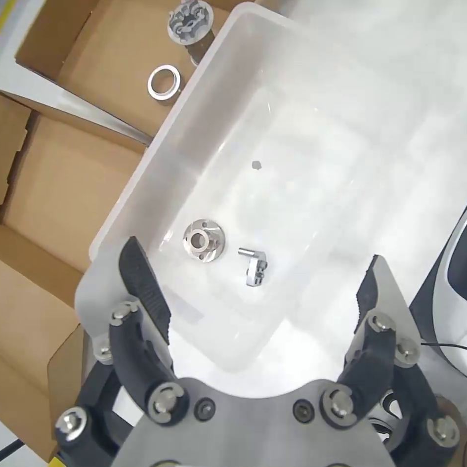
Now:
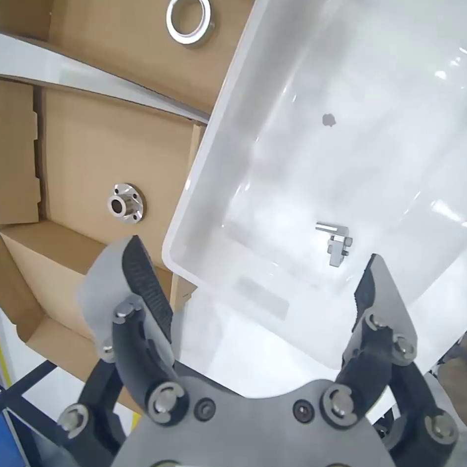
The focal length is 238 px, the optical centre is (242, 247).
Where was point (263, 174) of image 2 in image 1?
[202, 201]
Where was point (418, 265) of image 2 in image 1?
[328, 293]
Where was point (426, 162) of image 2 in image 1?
[326, 204]
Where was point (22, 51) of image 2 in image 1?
[32, 84]
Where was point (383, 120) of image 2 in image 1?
[294, 170]
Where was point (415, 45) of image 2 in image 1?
[316, 121]
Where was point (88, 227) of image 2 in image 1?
[40, 233]
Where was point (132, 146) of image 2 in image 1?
[100, 166]
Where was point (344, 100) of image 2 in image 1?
[266, 153]
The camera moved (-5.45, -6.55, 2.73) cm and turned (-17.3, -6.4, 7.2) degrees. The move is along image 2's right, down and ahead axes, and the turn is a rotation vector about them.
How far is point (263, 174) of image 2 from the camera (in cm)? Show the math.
Match in image 1: (202, 201)
Lens distortion: small
Without the rotation = (202, 201) rotated by (17.3, 6.4, -7.2) degrees = (215, 125)
Disparity in y = 125 - 174 = -49 px
Pixels from centre = 125 - 247 = -122 px
Depth = (focal length · move down - pixels from centre · move ahead) / disparity = (238 · (-6.55) - (-122) · 2.73) / (-49) = (-1558.9 - (-333.06)) / (-49) = -1225.84 / (-49) = 25.0 cm
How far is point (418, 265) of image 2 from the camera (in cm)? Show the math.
Match in image 1: (328, 293)
Lens distortion: too large to triangulate
Depth ≈ 25.5 cm
